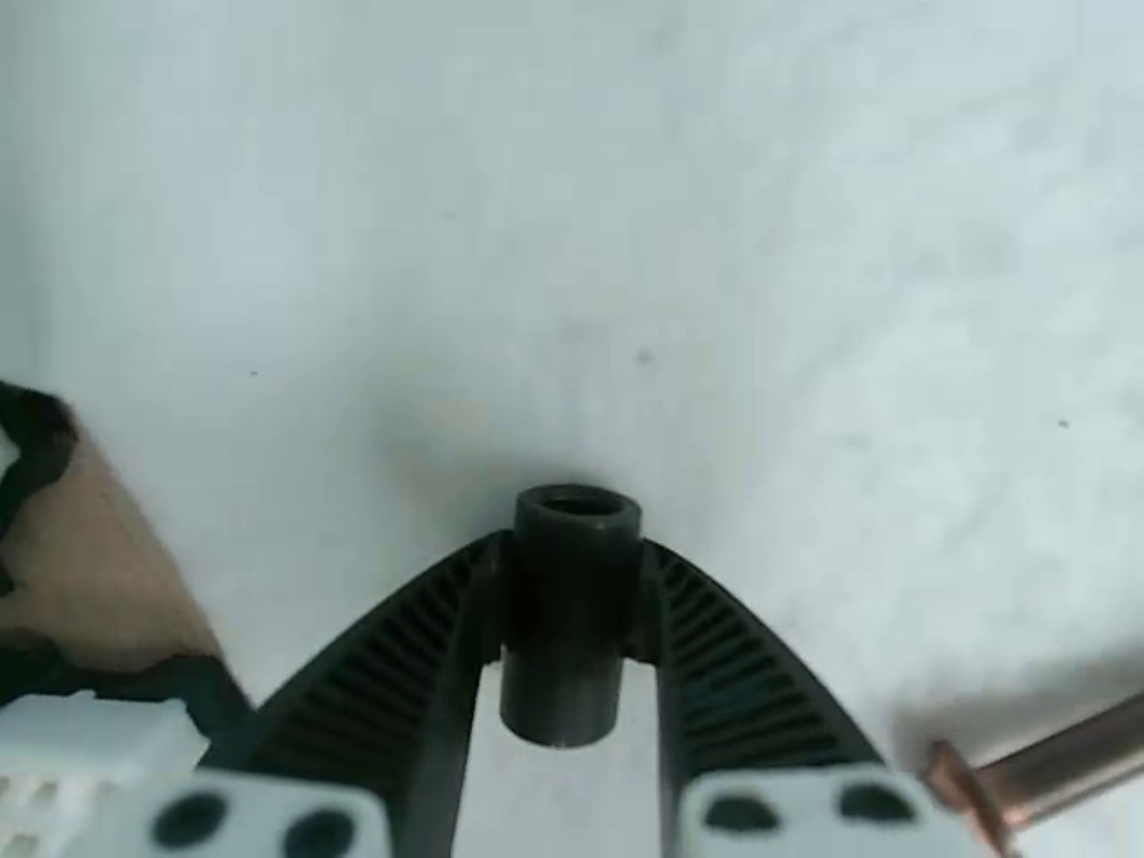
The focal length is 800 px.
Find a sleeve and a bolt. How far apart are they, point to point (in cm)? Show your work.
Sleeve: pixel (572, 628), depth ~ 11.6 cm
Bolt: pixel (1046, 771), depth ~ 12.2 cm
Gap across the image ~ 7.5 cm
Depth gap = 12.2 - 11.6 = 0.6 cm
Total distance = sqrt(gap across the image**2 + depth gap**2) = sqrt(7.5**2 + 0.6**2) = 7.5 cm
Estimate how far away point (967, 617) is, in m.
0.12
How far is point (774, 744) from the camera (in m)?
0.09
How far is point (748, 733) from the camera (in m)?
0.09
